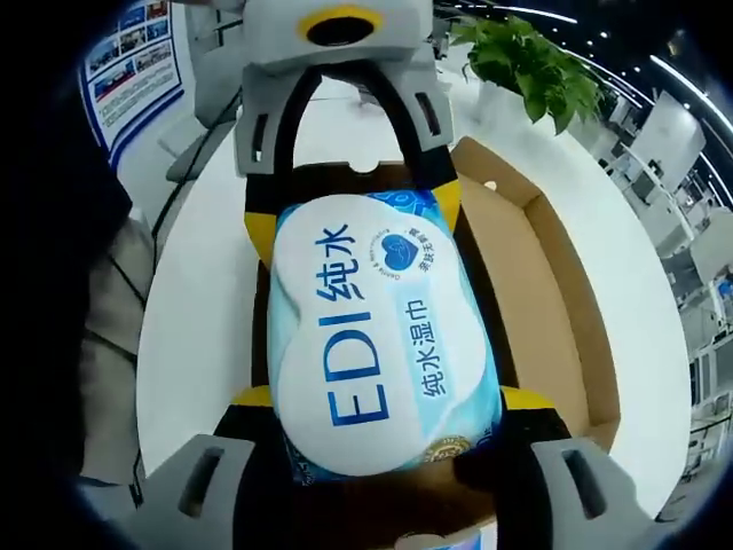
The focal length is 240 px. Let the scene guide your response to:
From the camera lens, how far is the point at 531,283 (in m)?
0.195

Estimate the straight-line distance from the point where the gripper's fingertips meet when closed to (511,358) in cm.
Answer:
6.7

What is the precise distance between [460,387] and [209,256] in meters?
0.310

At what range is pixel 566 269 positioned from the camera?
0.728 ft

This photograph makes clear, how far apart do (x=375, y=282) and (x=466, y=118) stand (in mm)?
617

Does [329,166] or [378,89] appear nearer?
[378,89]

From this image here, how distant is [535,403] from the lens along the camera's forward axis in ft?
0.244

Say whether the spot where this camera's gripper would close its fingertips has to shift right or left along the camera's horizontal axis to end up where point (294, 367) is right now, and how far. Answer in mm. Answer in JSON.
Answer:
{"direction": "left", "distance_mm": 40}

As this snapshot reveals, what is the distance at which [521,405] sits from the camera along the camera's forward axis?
0.249ft

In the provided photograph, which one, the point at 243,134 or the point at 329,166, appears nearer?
the point at 243,134

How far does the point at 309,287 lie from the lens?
0.270 ft

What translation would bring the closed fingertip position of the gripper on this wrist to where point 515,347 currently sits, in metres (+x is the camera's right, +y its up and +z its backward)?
(0.073, 0.011, -0.009)

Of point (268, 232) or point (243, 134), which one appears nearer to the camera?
point (243, 134)

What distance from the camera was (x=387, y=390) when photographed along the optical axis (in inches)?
2.67

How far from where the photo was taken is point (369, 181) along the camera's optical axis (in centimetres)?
21.6

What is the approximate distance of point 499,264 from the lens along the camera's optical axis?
173mm

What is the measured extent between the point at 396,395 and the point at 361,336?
22 mm

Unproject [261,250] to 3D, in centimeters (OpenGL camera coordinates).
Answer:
(-7.3, 1.7, -12.8)

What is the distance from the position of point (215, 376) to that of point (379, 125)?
19.53 inches

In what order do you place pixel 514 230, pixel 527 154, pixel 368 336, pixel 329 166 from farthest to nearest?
pixel 527 154 → pixel 514 230 → pixel 329 166 → pixel 368 336

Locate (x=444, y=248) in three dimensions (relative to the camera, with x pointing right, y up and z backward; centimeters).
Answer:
(2.4, 1.3, -9.4)

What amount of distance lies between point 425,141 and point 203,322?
268mm

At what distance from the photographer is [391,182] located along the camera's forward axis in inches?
8.58

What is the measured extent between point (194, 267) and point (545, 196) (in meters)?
0.457

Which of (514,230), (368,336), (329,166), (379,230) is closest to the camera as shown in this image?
(368,336)

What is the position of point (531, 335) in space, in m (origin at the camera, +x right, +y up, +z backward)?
(0.112, -0.042, -0.157)

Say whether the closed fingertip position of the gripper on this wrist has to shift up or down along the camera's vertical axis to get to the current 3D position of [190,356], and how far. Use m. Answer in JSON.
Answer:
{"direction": "down", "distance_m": 0.027}
